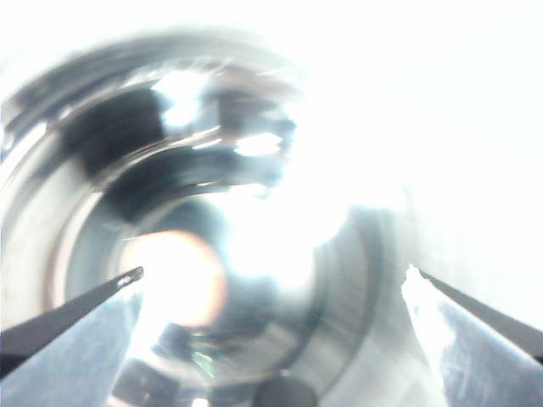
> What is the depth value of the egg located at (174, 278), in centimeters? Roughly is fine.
Roughly 28 cm from the viewpoint.
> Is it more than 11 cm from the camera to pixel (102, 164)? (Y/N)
Y.
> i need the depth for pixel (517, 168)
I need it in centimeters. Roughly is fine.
Pixel (517, 168) sits about 37 cm away.
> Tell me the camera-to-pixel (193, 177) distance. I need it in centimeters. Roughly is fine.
Estimated at 30 cm.
